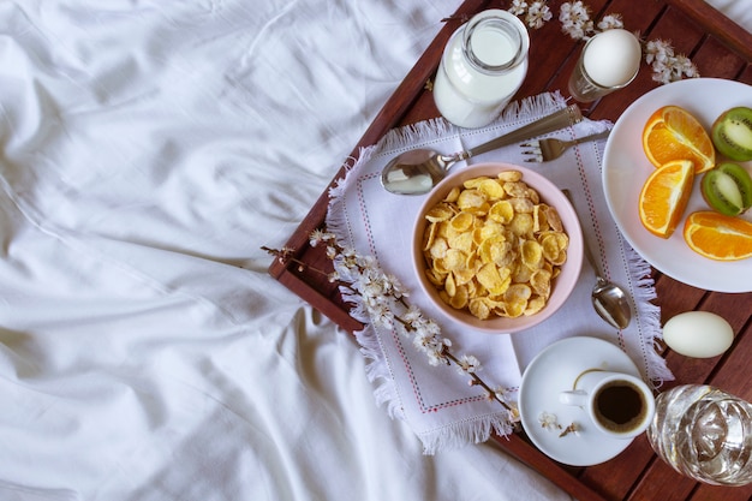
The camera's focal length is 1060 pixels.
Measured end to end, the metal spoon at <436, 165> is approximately 182 mm.
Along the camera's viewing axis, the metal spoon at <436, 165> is 918 mm out.
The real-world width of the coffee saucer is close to 106 mm.
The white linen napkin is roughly 296 mm across.
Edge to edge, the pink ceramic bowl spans 138 mm.
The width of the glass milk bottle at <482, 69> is 68 mm.
